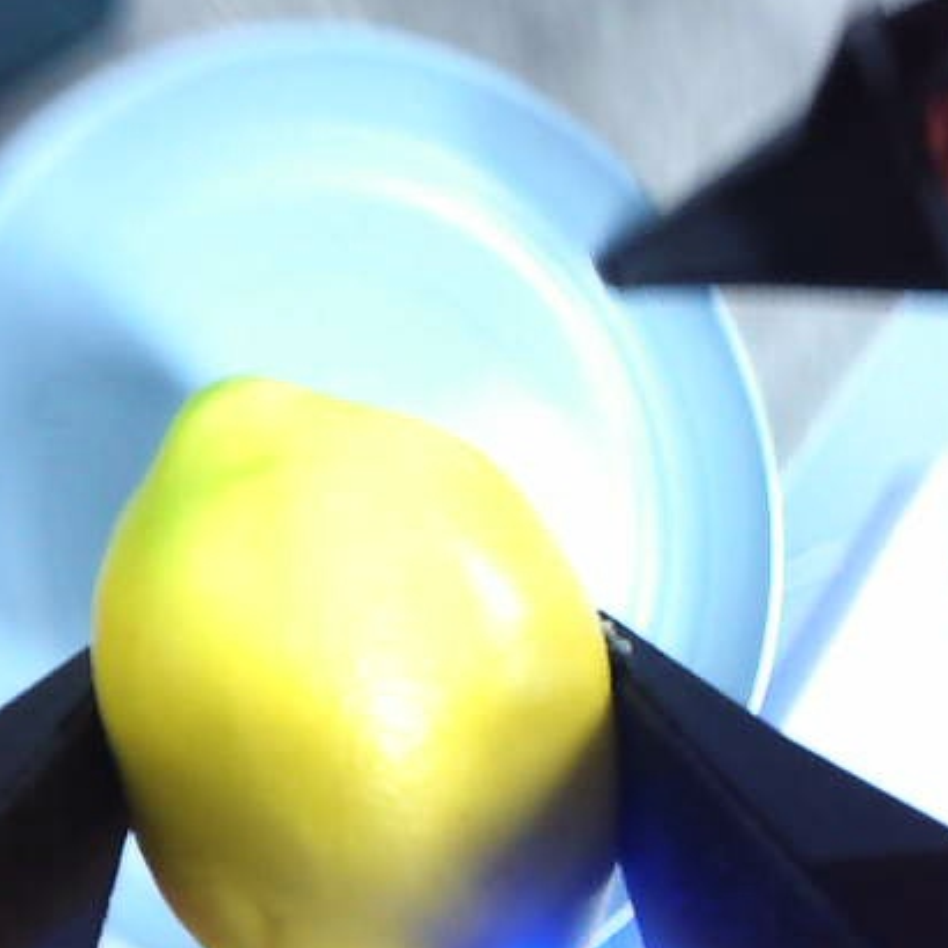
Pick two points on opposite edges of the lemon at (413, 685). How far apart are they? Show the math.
Physical size ≈ 5.1 cm
Edge pixels: (98, 685), (609, 685)
Size in pixels = 609 - 98 = 511 px
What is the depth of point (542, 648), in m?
0.098
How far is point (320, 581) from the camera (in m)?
0.094
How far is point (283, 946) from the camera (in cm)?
9.6
